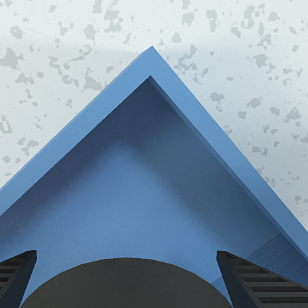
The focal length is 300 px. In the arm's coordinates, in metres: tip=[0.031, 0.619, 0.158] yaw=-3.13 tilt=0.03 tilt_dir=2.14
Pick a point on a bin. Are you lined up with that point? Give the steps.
Bin: at (137, 196)
Going straight down, the gripper lands at: (125, 191)
Gap right in the picture ≈ 0.009 m
Gap up in the picture ≈ -0.004 m
Picture right, in the arm's axes = (cos(yaw), sin(yaw)) = (cos(-3.13), sin(-3.13)) = (-1.000, -0.012)
Picture up, in the arm's axes = (-sin(yaw), cos(yaw)) = (0.012, -1.000)
Move = gap right × picture right + gap up × picture up = 0.009 × (-1.000, -0.012) + (-0.004) × (0.012, -1.000) = (-0.009, 0.004) m
New position = tip + move = (0.031, 0.619) + (-0.009, 0.004) = (0.022, 0.623) m
Length of the move = √((-0.009)² + 0.004²) = 0.010 m
Lined up (within 0.02 m)? 0.010 < 0.02, so yes
